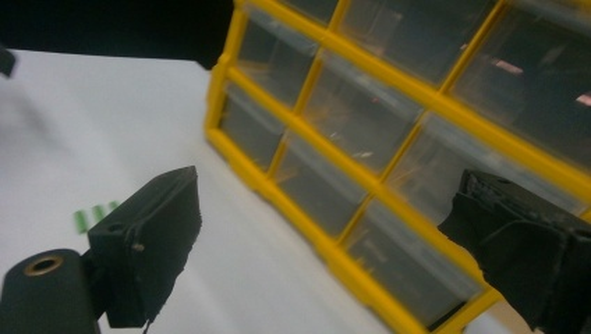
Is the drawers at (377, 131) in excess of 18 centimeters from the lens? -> yes
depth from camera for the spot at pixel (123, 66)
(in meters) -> 0.543
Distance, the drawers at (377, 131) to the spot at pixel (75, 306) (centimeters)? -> 26.9
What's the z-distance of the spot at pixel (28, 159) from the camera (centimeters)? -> 31.3
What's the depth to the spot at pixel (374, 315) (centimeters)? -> 31.3
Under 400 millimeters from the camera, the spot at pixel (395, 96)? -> yes
